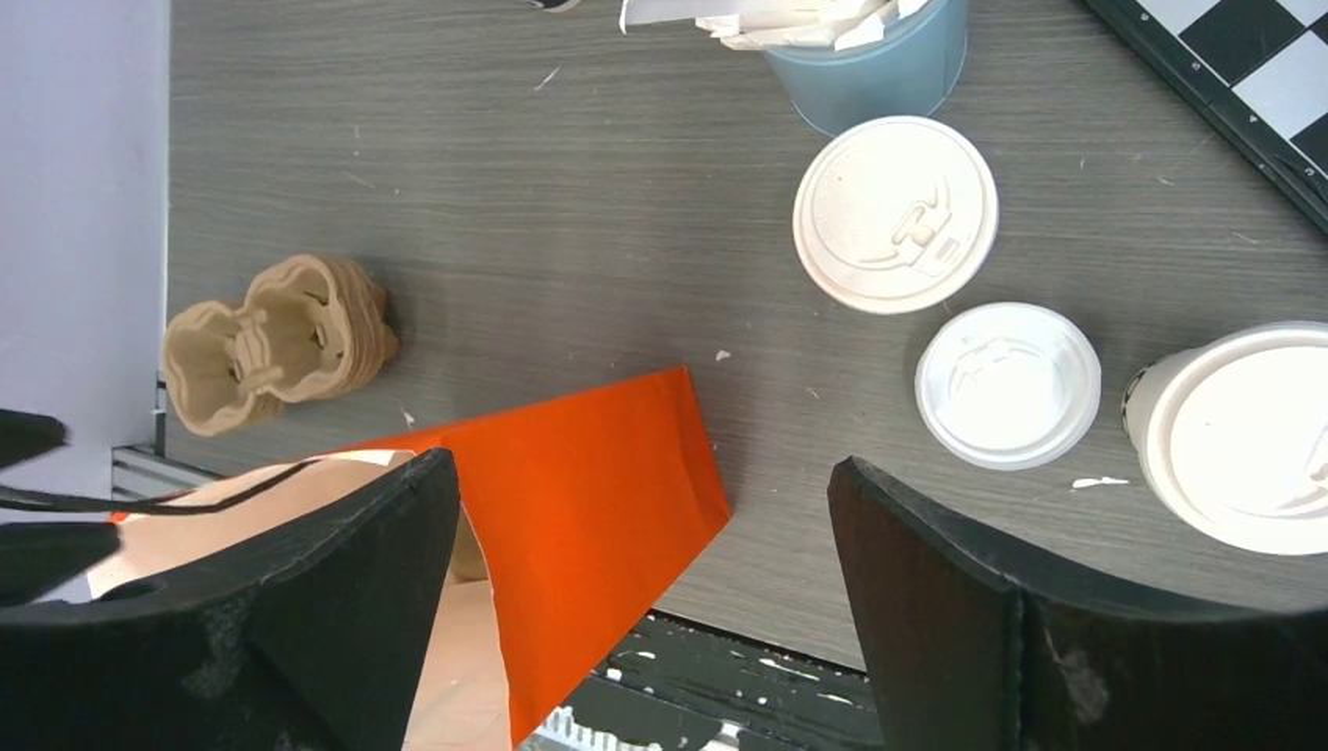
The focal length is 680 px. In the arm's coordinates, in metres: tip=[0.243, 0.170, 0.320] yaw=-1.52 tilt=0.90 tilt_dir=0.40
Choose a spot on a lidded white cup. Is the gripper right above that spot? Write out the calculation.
Lidded white cup: at (894, 213)
Spot straight below the gripper: (840, 393)
Error right in the image ≈ 0.040 m
Error up in the image ≈ 0.088 m
Image right, in the arm's axes = (cos(yaw), sin(yaw)) = (cos(-1.52), sin(-1.52)) = (0.051, -0.999)
Image up, in the arm's axes = (-sin(yaw), cos(yaw)) = (0.999, 0.051)
Move = error right × image right + error up × image up = 0.040 × (0.051, -0.999) + 0.088 × (0.999, 0.051) = (0.090, -0.035) m
Target = tip + move = (0.243, 0.170) + (0.090, -0.035) = (0.333, 0.135) m
Distance to move = √(0.090² + (-0.035)²) = 0.097 m
Lined up (within 0.02 m)? 0.097 ≥ 0.02, so no
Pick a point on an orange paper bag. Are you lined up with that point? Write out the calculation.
Orange paper bag: at (581, 501)
Spot straight below the gripper: (840, 393)
Error right in the image ≈ -0.086 m
Error up in the image ≈ -0.041 m
Image right, in the arm's axes = (cos(yaw), sin(yaw)) = (cos(-1.52), sin(-1.52)) = (0.051, -0.999)
Image up, in the arm's axes = (-sin(yaw), cos(yaw)) = (0.999, 0.051)
Move = error right × image right + error up × image up = -0.086 × (0.051, -0.999) + (-0.041) × (0.999, 0.051) = (-0.045, 0.084) m
Target = tip + move = (0.243, 0.170) + (-0.045, 0.084) = (0.198, 0.254) m
Distance to move = √((-0.045)² + 0.084²) = 0.095 m
Lined up (within 0.02 m)? 0.095 ≥ 0.02, so no
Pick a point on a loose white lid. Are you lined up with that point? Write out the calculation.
Loose white lid: at (1006, 387)
Spot straight below the gripper: (840, 393)
Error right in the image ≈ 0.093 m
Error up in the image ≈ 0.007 m
Image right, in the arm's axes = (cos(yaw), sin(yaw)) = (cos(-1.52), sin(-1.52)) = (0.051, -0.999)
Image up, in the arm's axes = (-sin(yaw), cos(yaw)) = (0.999, 0.051)
Move = error right × image right + error up × image up = 0.093 × (0.051, -0.999) + 0.007 × (0.999, 0.051) = (0.012, -0.093) m
Target = tip + move = (0.243, 0.170) + (0.012, -0.093) = (0.255, 0.077) m
Distance to move = √(0.012² + (-0.093)²) = 0.094 m
Lined up (within 0.02 m)? 0.094 ≥ 0.02, so no
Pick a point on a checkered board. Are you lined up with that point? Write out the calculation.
Checkered board: at (1237, 64)
Spot straight below the gripper: (840, 393)
Error right in the image ≈ 0.191 m
Error up in the image ≈ 0.167 m
Image right, in the arm's axes = (cos(yaw), sin(yaw)) = (cos(-1.52), sin(-1.52)) = (0.051, -0.999)
Image up, in the arm's axes = (-sin(yaw), cos(yaw)) = (0.999, 0.051)
Move = error right × image right + error up × image up = 0.191 × (0.051, -0.999) + 0.167 × (0.999, 0.051) = (0.177, -0.182) m
Target = tip + move = (0.243, 0.170) + (0.177, -0.182) = (0.420, -0.012) m
Distance to move = √(0.177² + (-0.182)²) = 0.254 m
Lined up (within 0.02 m)? 0.254 ≥ 0.02, so no
